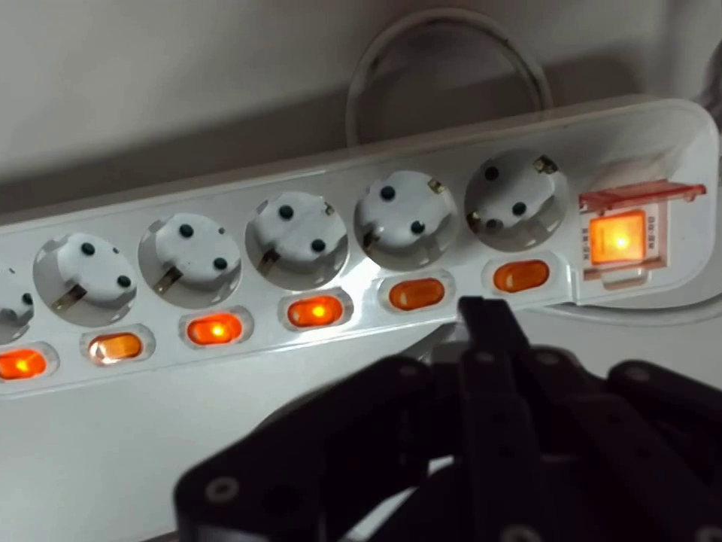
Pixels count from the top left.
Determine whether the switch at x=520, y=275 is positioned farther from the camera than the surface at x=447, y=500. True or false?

True

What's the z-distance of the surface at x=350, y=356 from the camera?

About 28.4 centimeters

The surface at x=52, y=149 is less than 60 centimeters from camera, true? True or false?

True

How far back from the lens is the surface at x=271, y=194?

About 20.5 centimeters

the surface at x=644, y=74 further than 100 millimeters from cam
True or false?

True

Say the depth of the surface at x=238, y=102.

About 23.9 centimeters

